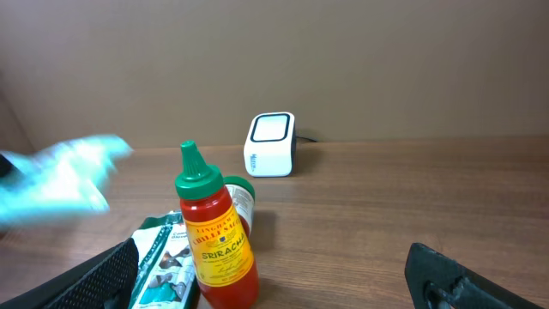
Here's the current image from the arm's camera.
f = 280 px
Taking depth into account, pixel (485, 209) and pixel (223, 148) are five hundred twenty-one millimetres apart.
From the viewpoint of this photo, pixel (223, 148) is six hundred eighty-five millimetres away.
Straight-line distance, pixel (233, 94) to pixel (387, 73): three hundred twenty-six millimetres.
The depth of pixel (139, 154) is seven hundred thirty-four millimetres.
